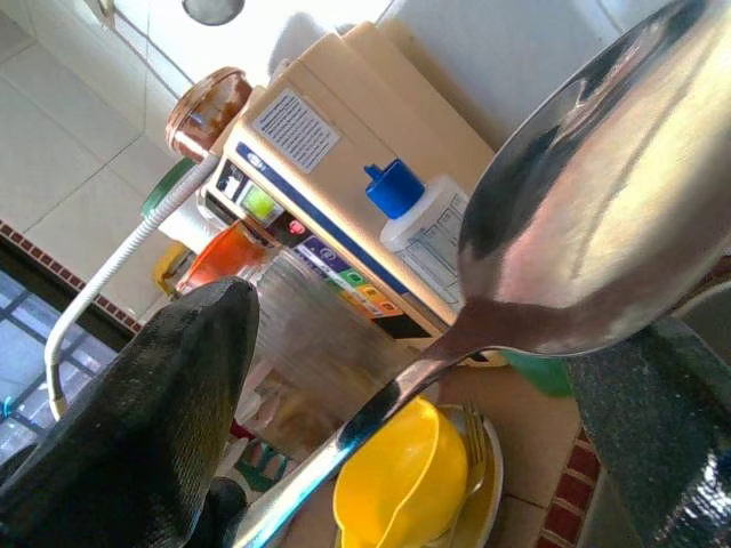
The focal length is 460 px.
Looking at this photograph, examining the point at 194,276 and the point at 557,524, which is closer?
the point at 557,524

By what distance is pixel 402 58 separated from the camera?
37.0 cm

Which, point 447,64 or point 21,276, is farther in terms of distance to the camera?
point 21,276

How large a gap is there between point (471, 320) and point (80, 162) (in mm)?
1021

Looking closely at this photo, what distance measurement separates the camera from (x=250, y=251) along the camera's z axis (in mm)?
383

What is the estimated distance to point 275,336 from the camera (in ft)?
1.32

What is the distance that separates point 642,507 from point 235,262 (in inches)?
13.54

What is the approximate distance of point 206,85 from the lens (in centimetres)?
45.3

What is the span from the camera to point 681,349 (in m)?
0.07

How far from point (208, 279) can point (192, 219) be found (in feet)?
0.78

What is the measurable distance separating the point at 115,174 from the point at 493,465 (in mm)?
919

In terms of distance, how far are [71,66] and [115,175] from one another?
21.5 cm

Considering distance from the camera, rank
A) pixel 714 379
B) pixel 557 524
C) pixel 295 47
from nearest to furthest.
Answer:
1. pixel 714 379
2. pixel 557 524
3. pixel 295 47

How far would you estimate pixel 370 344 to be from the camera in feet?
1.39

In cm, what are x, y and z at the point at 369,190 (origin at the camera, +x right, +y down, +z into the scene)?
(0.2, -4.8, 28.7)

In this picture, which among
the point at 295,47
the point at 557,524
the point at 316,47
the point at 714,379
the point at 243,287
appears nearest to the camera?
the point at 714,379

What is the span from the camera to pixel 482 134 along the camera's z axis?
0.43 m

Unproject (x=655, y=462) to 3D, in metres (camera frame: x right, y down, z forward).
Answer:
(0.043, 0.029, 0.067)

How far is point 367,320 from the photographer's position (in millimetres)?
429

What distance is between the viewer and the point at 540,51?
34.6 centimetres

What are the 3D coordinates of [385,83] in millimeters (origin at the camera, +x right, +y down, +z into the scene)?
(15, -140, 350)

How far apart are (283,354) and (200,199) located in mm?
190
